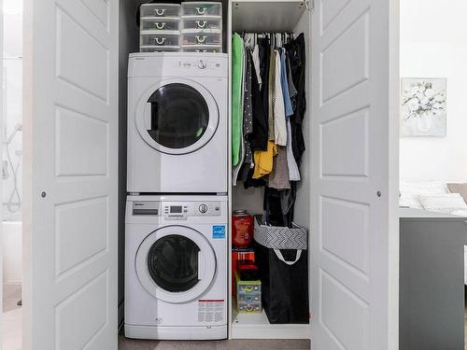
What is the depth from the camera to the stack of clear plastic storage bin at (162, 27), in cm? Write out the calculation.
Opposite edges: (159, 3), (159, 51)
True span parallel to the image plane ≈ 31.0 cm
Apparent span = 51 - 3 = 48 px
Focal length ≈ 320 px
Distance = focal length · true span / apparent span = 320 · 31.0 / 48 = 206.7 cm
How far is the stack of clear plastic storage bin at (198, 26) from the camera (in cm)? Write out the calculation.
Opposite edges: (201, 1), (201, 51)
True span parallel to the image plane ≈ 32.1 cm
Apparent span = 51 - 1 = 50 px
Distance = focal length · true span / apparent span = 320 · 32.1 / 50 = 205.4 cm
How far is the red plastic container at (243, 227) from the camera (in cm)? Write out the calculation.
Opposite edges: (242, 209), (242, 248)
True span parallel to the image plane ≈ 28.6 cm
Apparent span = 248 - 209 = 39 px
Distance = focal length · true span / apparent span = 320 · 28.6 / 39 = 234.7 cm
